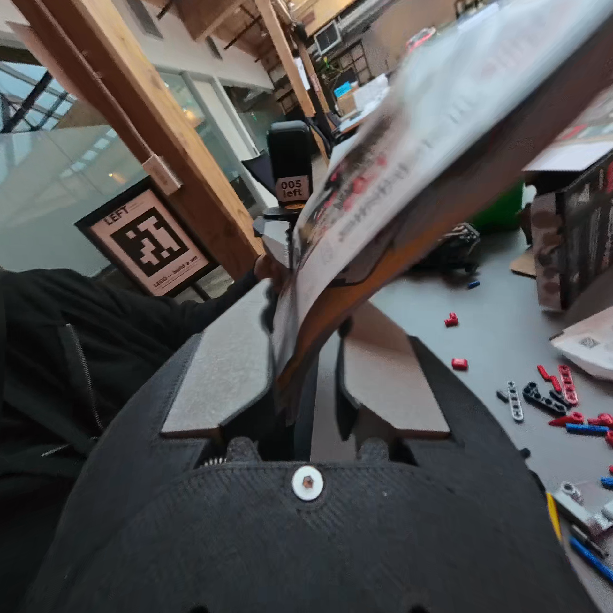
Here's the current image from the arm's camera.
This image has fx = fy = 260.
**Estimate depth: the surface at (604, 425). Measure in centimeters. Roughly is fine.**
roughly 20 cm

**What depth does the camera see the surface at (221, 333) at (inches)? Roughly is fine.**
roughly 4 in

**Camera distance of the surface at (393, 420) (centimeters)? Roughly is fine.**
roughly 7 cm

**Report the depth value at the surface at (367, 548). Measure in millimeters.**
roughly 42 mm

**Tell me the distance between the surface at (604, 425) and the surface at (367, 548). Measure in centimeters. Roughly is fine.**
roughly 28 cm

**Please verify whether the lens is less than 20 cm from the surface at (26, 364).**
no

